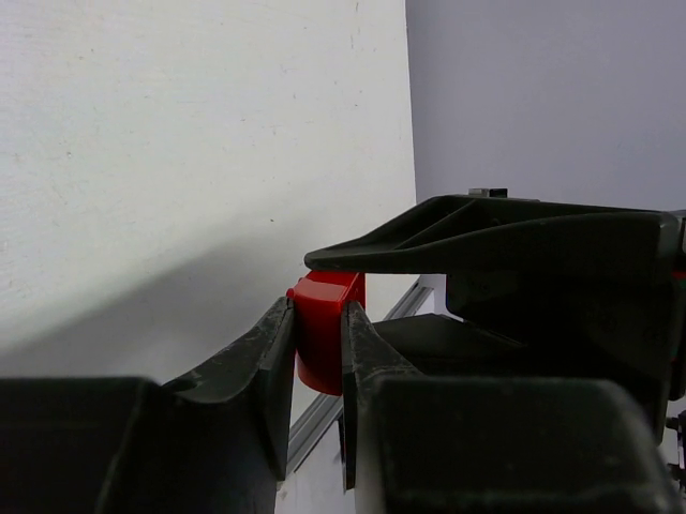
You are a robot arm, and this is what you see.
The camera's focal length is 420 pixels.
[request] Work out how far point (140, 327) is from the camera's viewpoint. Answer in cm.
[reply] I'd estimate 27cm.
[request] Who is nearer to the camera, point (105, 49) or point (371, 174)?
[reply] Going with point (105, 49).
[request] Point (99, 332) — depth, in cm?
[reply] Around 24cm.
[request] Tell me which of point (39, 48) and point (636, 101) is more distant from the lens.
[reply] The more distant is point (636, 101).
